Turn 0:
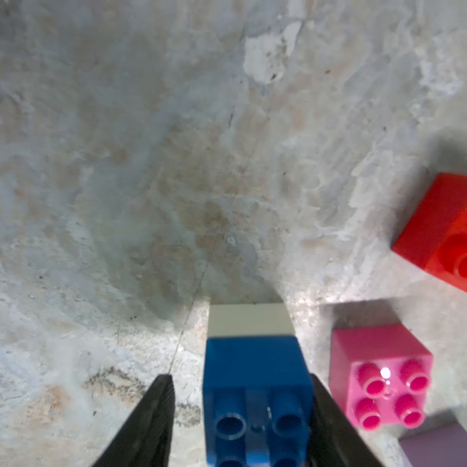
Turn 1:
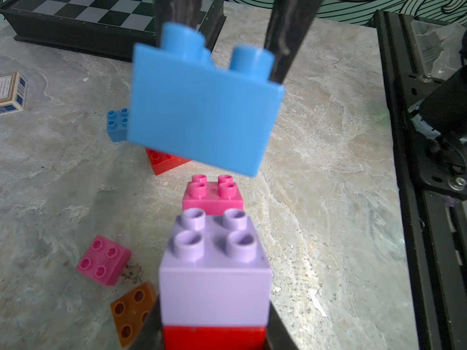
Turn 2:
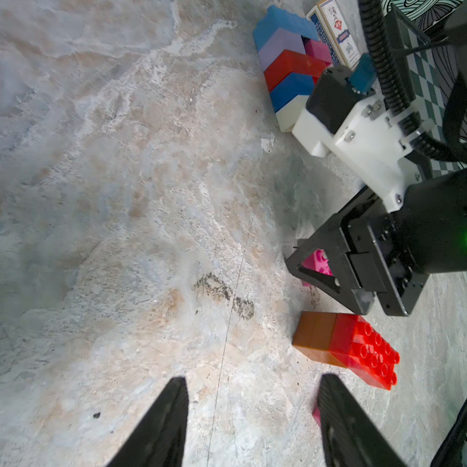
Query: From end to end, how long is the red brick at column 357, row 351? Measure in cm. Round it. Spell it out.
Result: Seven centimetres
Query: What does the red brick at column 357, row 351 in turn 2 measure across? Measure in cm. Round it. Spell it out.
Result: Three centimetres
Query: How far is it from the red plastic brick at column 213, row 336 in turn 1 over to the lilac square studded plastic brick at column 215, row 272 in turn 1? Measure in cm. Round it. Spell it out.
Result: Two centimetres
